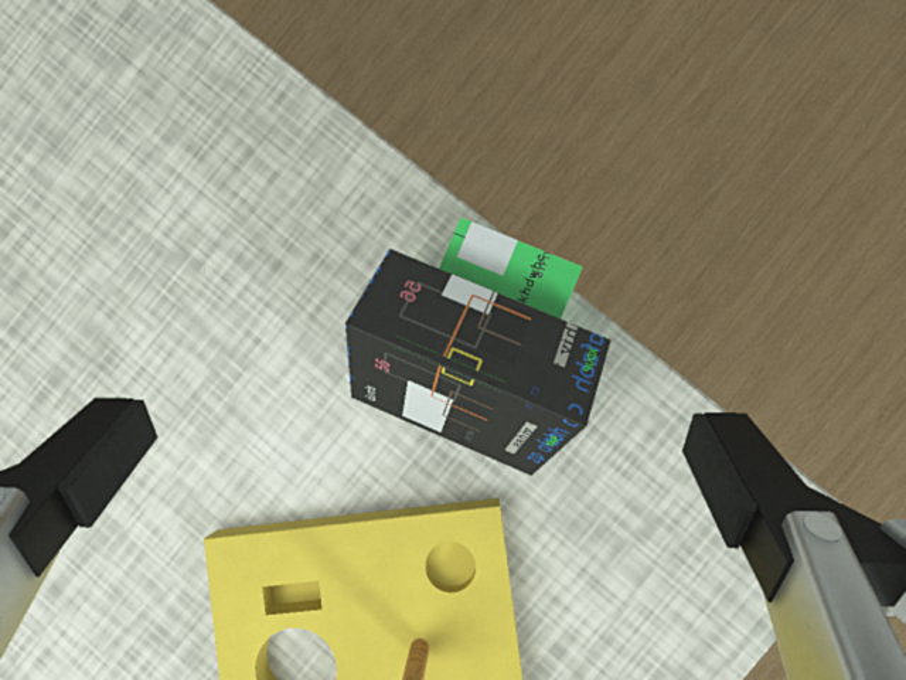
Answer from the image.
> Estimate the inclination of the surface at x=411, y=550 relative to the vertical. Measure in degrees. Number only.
90
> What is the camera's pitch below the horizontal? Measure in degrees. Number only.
86
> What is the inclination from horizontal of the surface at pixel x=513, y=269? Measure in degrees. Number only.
0
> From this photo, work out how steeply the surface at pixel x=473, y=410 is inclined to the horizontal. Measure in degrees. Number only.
61
